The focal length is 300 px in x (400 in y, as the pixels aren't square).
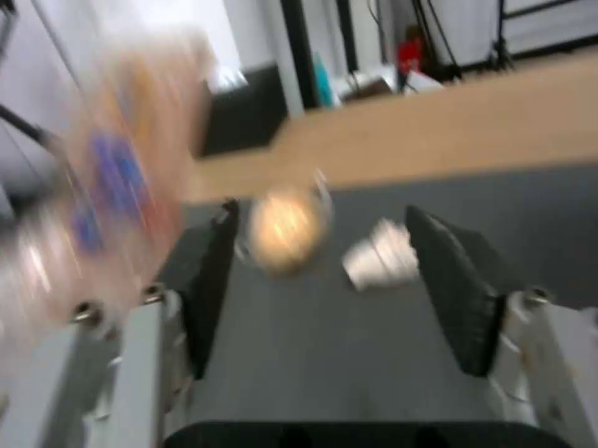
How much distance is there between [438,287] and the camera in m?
0.110

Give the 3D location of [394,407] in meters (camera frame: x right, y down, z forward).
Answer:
(0.073, 0.106, 0.229)

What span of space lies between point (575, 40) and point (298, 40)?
2.469 m

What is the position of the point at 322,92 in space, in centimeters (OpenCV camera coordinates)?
(7.2, -29.9, 92.3)

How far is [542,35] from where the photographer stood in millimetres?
2161

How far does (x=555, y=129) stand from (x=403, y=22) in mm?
2355

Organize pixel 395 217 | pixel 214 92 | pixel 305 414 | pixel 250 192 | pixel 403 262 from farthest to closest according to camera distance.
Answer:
pixel 214 92
pixel 250 192
pixel 395 217
pixel 403 262
pixel 305 414

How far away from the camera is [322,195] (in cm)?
44.1

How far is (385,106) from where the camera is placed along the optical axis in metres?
0.573

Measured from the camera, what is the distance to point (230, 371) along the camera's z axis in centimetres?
29.7

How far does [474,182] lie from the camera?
359 millimetres

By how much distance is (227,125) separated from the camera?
0.620m

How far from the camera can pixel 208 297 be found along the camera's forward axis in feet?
0.329

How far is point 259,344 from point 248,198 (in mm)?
237

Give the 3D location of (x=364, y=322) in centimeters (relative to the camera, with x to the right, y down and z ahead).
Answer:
(6.1, 7.0, 28.5)

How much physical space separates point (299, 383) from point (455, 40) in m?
2.742

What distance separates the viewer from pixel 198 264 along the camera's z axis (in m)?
0.098

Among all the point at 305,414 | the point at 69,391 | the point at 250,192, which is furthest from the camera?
the point at 250,192

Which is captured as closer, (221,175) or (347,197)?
(347,197)

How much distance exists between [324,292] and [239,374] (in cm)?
10.6

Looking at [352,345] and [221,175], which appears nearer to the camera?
[352,345]

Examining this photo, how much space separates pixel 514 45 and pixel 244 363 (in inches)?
110.14

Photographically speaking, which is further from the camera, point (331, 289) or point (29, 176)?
point (29, 176)
